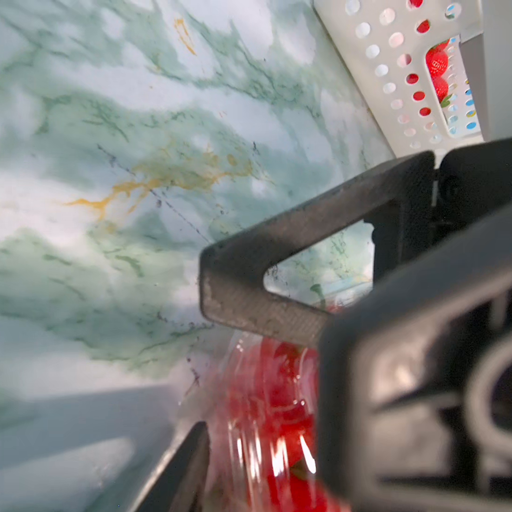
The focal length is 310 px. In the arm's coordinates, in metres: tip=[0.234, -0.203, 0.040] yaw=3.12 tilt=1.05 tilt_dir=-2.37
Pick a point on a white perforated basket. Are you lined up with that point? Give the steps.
White perforated basket: at (382, 43)
Going straight down, the gripper lands at: (215, 423)
Offset right in the picture ~ 0.099 m
Offset up in the picture ~ 0.200 m
Picture right, in the arm's axes = (cos(yaw), sin(yaw)) = (cos(3.12), sin(3.12)) = (-1.000, 0.022)
Picture up, in the arm's axes = (-sin(yaw), cos(yaw)) = (-0.022, -1.000)
Move = offset right * picture right + offset up * picture up = 0.099 * (-1.000, 0.022) + 0.200 * (-0.022, -1.000) = (-0.103, -0.198) m
Goal = tip + move = (0.234, -0.203) + (-0.103, -0.198) = (0.131, -0.401) m
Distance to move = sqrt((-0.103)**2 + (-0.198)**2) = 0.223 m
Lined up (within 0.02 m)? 0.223 >= 0.02, so no
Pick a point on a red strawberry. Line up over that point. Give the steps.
Red strawberry: at (438, 61)
Going straight down, the gripper lands at: (215, 423)
Offset right in the picture ~ 0.127 m
Offset up in the picture ~ 0.193 m
Picture right, in the arm's axes = (cos(yaw), sin(yaw)) = (cos(3.12), sin(3.12)) = (-1.000, 0.022)
Picture up, in the arm's axes = (-sin(yaw), cos(yaw)) = (-0.022, -1.000)
Move = offset right * picture right + offset up * picture up = 0.127 * (-1.000, 0.022) + 0.193 * (-0.022, -1.000) = (-0.131, -0.190) m
Goal = tip + move = (0.234, -0.203) + (-0.131, -0.190) = (0.103, -0.393) m
Distance to move = sqrt((-0.131)**2 + (-0.190)**2) = 0.231 m
Already lined up (within 0.02 m)? 0.231 >= 0.02, so no
